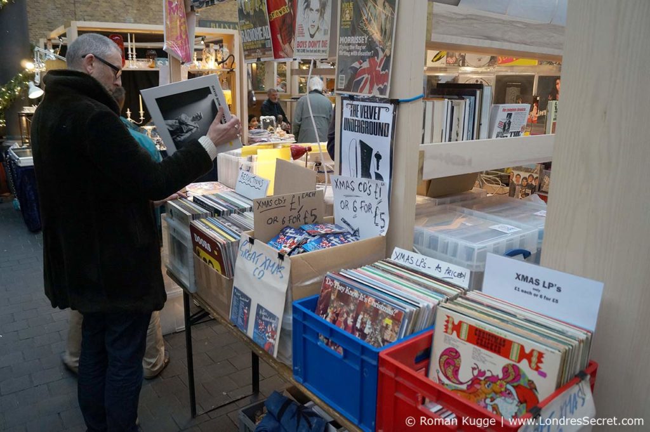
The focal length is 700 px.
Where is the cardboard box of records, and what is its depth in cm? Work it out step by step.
Location: (272, 225)
Opposite edges: (196, 286), (332, 217)
Size in the image = sqrt((332 - 196)**2 + (286 - 217)**2) = 153 px
Actual size ~ 48.7 cm
Distance = focal length * actual size / size in the image = 700 * 48.7 / 153 = 222.8 cm
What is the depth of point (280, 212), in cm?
222.0
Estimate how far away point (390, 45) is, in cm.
203.1
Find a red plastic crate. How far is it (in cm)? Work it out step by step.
Location: (417, 387)
Opposite edges: (378, 387), (593, 389)
Size in the image = sqrt((593 - 378)**2 + (389 - 387)**2) = 215 px
Actual size ~ 48.8 cm
Distance = focal length * actual size / size in the image = 700 * 48.8 / 215 = 158.9 cm
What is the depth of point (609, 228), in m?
1.644
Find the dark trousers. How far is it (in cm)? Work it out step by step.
Location: (111, 370)
Opposite edges: (106, 431), (116, 313)
Size in the image = sqrt((116 - 106)**2 + (431 - 313)**2) = 118 px
Actual size ~ 42.3 cm
Distance = focal length * actual size / size in the image = 700 * 42.3 / 118 = 250.9 cm
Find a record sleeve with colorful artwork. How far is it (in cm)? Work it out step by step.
Location: (491, 365)
Opposite edges: (434, 340), (552, 391)
Size in the image = sqrt((552 - 434)**2 + (391 - 340)**2) = 129 px
Actual size ~ 29.1 cm
Distance = focal length * actual size / size in the image = 700 * 29.1 / 129 = 157.9 cm
